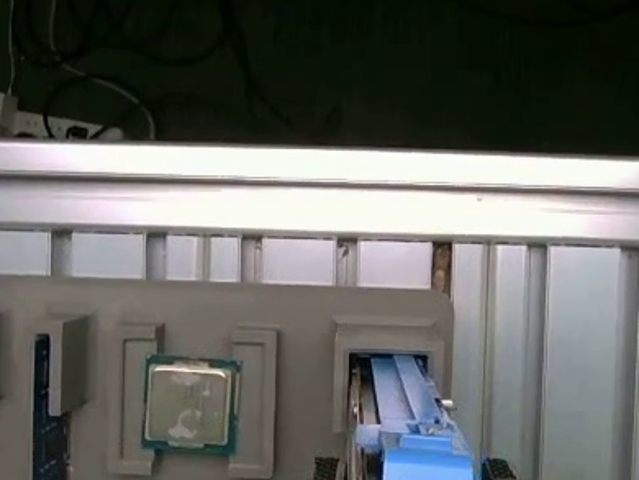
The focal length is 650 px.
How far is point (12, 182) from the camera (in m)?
0.267
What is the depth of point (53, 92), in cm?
109.0
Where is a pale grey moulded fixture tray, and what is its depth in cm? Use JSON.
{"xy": [297, 302], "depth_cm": 26.2}
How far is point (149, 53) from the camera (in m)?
1.090
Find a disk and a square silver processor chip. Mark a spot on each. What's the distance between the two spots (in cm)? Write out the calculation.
Disk: pixel (408, 400), depth ≈ 17.2 cm
Square silver processor chip: pixel (190, 405), depth ≈ 24.9 cm
Difference across the image ≈ 8.3 cm
Depth difference = 24.9 − 17.2 = 7.7 cm
Total distance = √(difference across the image² + depth difference²) = √(8.3² + 7.7²) = 11.3 cm
